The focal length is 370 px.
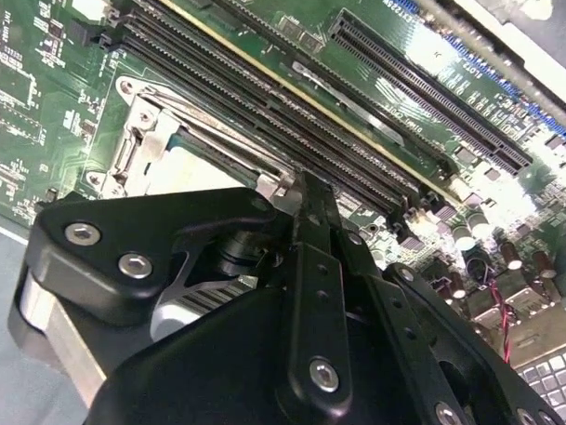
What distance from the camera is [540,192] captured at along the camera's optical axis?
15.5cm

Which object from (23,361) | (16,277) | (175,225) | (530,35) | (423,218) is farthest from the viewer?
(16,277)

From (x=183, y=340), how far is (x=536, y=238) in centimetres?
17.2

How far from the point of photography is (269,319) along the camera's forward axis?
0.257ft

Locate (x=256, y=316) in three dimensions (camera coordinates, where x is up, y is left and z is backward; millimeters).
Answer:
(-22, 5, -77)

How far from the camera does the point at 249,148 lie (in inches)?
6.36

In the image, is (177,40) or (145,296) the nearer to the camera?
(145,296)

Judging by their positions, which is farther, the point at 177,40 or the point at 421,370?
the point at 177,40

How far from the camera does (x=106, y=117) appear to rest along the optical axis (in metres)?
0.166

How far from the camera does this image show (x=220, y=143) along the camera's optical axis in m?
0.161

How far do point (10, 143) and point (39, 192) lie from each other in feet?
0.094

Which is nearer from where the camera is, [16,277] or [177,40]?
[177,40]

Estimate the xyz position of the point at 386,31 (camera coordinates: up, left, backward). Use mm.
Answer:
(64, -36, -128)

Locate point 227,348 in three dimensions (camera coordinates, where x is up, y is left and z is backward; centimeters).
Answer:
(-2.5, 1.0, -6.7)

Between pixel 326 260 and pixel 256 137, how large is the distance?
3.14 inches

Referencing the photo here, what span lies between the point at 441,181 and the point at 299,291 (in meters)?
0.088

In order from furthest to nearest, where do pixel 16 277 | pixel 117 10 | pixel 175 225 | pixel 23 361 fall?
pixel 16 277 → pixel 23 361 → pixel 117 10 → pixel 175 225

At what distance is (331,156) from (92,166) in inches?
4.68

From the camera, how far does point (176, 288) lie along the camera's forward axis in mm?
95

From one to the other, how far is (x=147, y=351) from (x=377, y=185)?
0.125m

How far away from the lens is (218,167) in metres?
0.165

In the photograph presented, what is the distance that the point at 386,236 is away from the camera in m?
0.182

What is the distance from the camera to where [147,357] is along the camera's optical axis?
59mm
